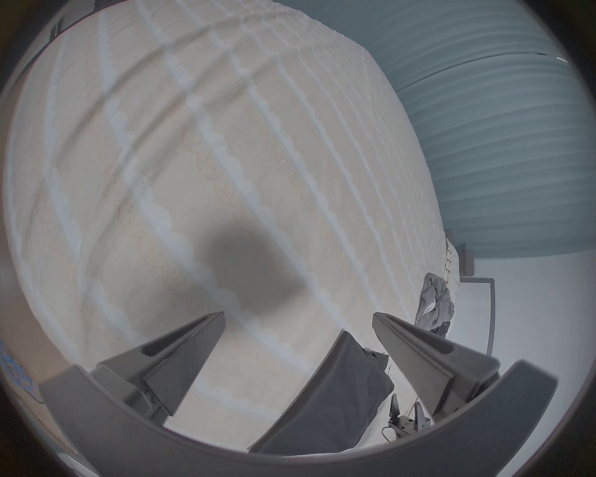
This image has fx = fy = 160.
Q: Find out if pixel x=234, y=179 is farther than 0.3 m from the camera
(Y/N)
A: N
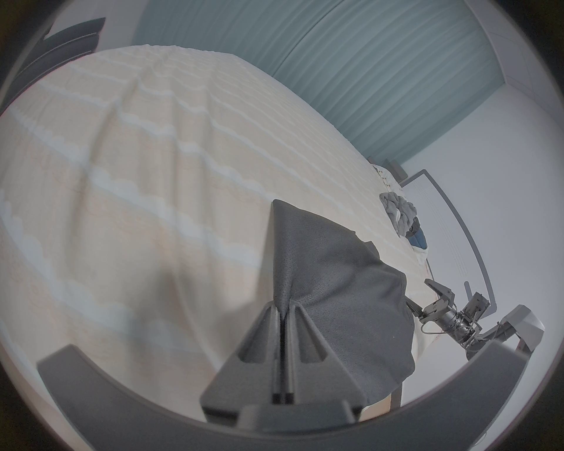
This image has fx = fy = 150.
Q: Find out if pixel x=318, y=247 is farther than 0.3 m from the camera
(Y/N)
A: N
